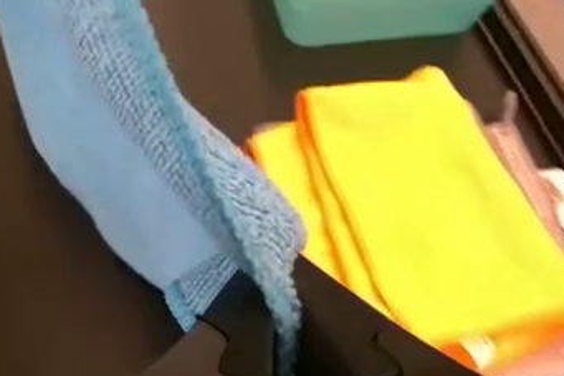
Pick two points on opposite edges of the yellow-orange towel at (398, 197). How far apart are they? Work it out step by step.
Physical span ≈ 19.9 cm
Edges: (328, 89), (505, 363)
Apparent span = sqrt((505 - 328)^2 + (363 - 89)^2) = 326 px
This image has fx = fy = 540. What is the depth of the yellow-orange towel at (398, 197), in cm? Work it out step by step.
Depth = focal length * physical span / apparent span = 540 * 19.9 / 326 = 33.0 cm
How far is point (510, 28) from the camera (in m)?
0.452
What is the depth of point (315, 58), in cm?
44.2
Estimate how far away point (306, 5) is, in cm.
40.1
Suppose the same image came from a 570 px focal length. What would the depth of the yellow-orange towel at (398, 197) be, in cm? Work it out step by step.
Depth = focal length * physical span / apparent span = 570 * 19.9 / 326 = 34.8 cm
